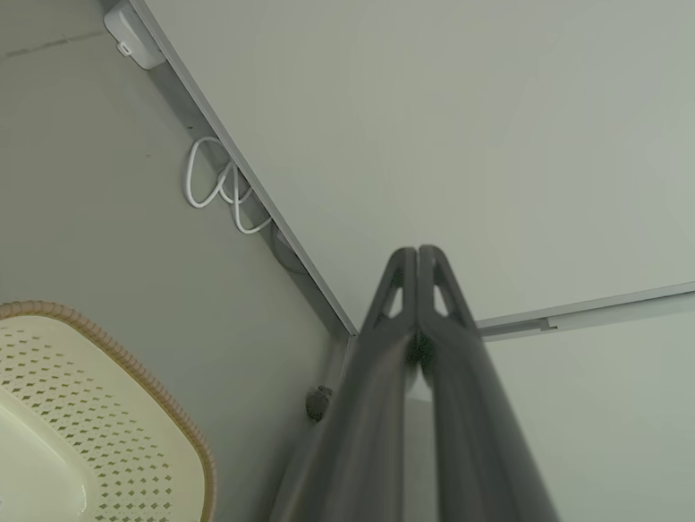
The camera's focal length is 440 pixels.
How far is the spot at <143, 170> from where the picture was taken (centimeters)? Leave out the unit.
70.4

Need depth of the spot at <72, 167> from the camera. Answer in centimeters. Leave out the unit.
60.8

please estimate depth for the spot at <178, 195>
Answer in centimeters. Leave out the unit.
75.6

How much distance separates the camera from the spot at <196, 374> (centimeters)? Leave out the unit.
71.5

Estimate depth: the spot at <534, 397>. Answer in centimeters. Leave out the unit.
102.2

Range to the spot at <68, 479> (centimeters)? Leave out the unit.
52.2

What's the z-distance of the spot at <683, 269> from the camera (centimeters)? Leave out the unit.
71.2

